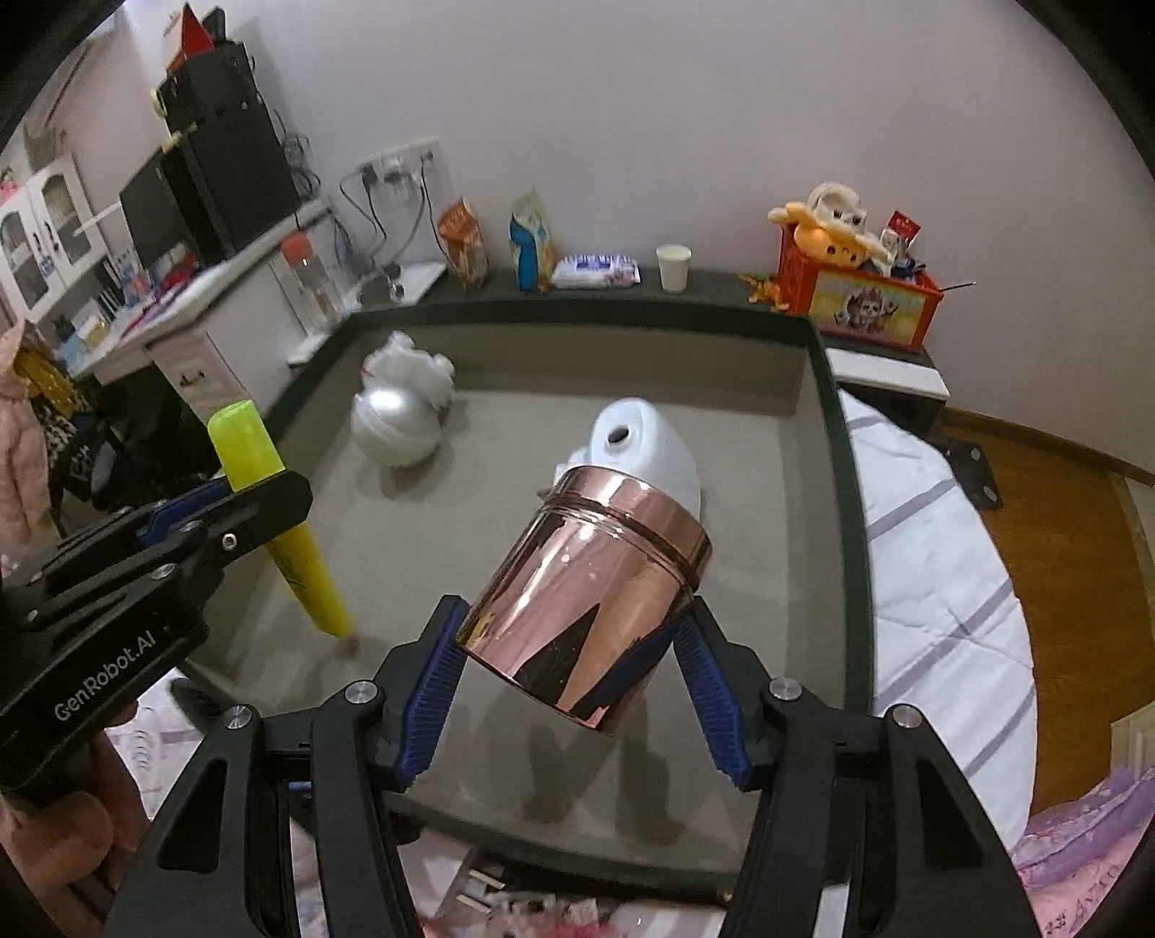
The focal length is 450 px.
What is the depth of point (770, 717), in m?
0.069
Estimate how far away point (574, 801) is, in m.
0.131
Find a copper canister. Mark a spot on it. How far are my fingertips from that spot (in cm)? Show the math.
Where the fingertips would meet: at (572, 617), depth ~ 12.9 cm
Copper canister: at (571, 620), depth ~ 8.6 cm
Forward = object depth - fingertip depth = 8.6 - 12.9 = -4.3 cm
Right of the fingertips ~ -0.1 cm
Down from the fingertips ~ -1.2 cm
Distance = sqrt(forward**2 + right**2 + down**2) = sqrt((-4.3)**2 + (-0.1)**2 + (-1.2)**2) = 4.5 cm
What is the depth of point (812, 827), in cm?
4.2
